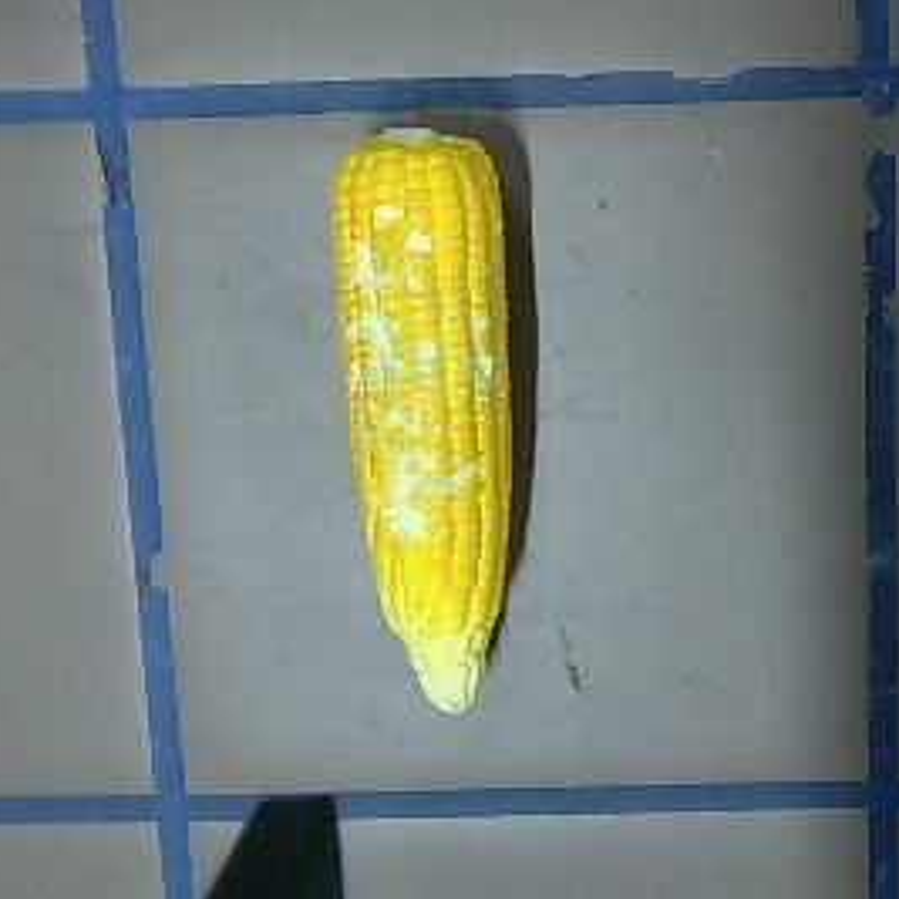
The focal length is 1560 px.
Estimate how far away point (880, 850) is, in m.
0.522
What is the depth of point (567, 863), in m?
0.524
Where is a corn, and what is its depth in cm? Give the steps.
Location: (415, 203)
Edge pixels: (413, 129), (439, 704)
Span in the image = sqrt((439 - 413)^2 + (704 - 129)^2) = 576 px
Actual span: about 17.6 cm
Depth = focal length * actual span / span in the image = 1560 * 17.6 / 576 = 47.7 cm
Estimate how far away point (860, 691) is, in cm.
51.2
